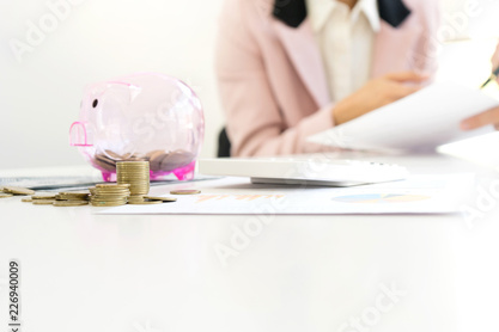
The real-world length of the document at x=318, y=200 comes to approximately 28.4 cm.
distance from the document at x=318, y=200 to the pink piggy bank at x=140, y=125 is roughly 21.0 cm
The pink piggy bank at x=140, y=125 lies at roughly 72.5 cm from the camera.
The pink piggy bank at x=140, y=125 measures 11.8 cm across.
